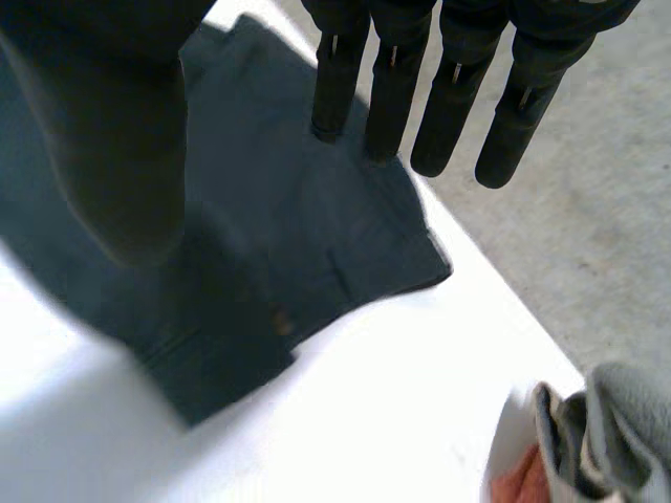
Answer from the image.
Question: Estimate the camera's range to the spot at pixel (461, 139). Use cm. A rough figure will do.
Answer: 66cm.

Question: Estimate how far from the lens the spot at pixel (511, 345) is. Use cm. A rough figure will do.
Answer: 54cm.

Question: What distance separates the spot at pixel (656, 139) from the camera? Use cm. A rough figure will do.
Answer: 53cm.

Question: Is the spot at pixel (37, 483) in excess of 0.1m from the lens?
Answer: Yes.

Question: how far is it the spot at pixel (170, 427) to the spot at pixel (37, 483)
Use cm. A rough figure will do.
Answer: 6cm.

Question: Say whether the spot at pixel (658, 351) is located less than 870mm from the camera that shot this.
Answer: Yes.

